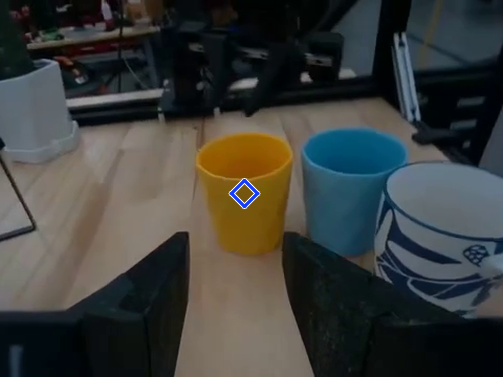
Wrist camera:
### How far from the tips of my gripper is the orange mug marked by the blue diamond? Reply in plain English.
It's 7.0 inches.

